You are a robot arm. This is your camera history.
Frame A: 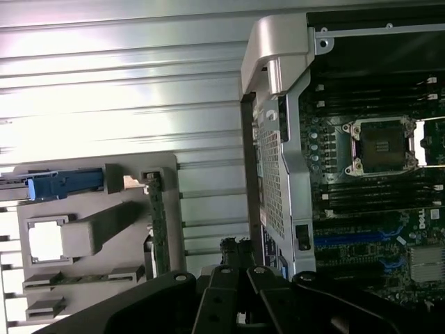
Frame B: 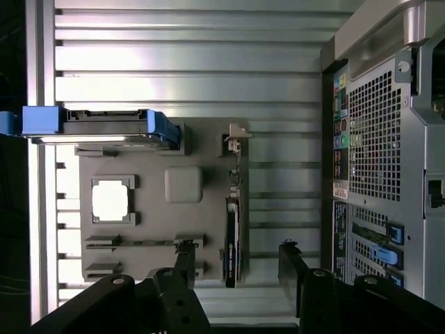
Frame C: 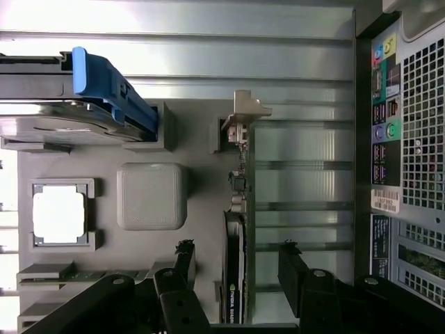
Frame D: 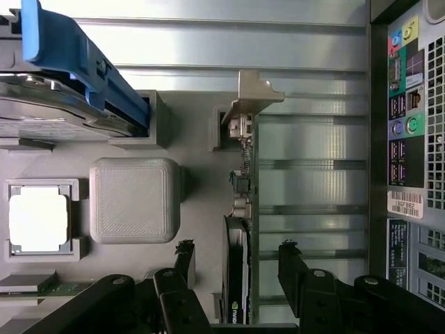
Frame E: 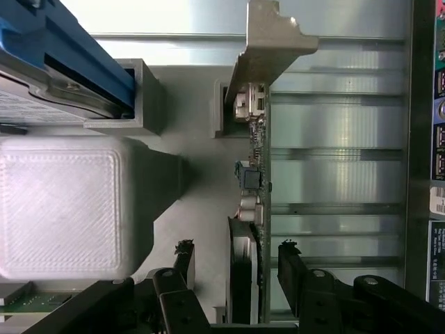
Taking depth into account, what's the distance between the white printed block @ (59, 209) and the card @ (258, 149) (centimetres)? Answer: 8.7 cm
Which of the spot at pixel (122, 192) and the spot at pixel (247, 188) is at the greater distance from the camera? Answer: the spot at pixel (247, 188)
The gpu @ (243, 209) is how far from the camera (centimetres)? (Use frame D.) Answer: 15.9 cm
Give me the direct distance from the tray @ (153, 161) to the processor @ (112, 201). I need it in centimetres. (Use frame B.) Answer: 7.1 cm
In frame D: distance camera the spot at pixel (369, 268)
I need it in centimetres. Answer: 22.6 cm
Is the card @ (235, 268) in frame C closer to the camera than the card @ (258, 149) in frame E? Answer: no
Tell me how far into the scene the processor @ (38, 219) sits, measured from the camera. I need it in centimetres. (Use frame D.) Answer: 20.9 cm
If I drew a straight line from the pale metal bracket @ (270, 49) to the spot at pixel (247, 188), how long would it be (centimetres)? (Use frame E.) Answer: 6.3 cm
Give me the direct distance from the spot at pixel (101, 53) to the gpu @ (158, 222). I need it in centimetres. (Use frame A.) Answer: 24.3 cm
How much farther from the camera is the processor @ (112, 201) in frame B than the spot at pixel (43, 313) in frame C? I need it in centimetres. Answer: 10.5 cm
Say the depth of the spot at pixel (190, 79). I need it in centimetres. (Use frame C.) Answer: 26.0 cm
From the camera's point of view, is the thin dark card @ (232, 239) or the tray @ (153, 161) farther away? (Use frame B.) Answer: the tray
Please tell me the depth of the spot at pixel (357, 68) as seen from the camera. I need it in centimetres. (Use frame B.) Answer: 28.8 cm
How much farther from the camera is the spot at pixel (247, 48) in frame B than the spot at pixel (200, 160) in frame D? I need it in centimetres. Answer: 12.5 cm
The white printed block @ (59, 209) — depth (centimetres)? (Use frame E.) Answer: 5.1 cm
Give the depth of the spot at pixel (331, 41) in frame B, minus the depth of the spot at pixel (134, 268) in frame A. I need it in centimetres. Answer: -4.8 cm
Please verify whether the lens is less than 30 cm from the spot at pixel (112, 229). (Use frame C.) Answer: yes
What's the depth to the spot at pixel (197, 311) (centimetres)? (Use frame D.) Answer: 8.1 cm
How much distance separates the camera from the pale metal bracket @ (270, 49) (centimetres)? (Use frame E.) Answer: 7.2 cm
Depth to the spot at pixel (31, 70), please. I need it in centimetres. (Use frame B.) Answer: 35.4 cm
